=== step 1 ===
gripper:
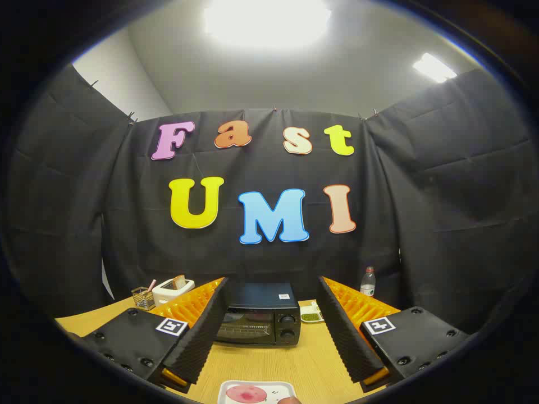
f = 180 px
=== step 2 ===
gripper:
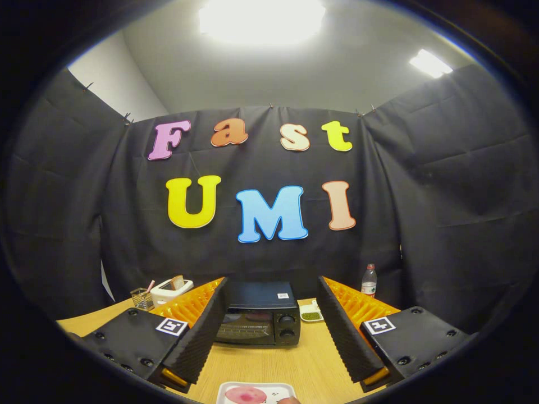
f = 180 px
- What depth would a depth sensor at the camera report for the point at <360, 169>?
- 102.0 cm.
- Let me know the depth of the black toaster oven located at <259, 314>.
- 35.6 cm.
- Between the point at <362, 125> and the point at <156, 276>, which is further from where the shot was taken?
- The point at <362, 125>.
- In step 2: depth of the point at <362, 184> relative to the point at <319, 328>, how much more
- 54.5 cm.
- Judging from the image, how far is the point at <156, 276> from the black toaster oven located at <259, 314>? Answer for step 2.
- 73.3 cm.
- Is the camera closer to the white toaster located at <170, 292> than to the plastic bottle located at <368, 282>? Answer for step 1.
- Yes.
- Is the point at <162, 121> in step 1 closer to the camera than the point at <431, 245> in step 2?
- No.
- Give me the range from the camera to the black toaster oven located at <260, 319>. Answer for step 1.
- 36.2 cm.
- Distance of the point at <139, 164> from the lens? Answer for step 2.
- 94.4 cm.
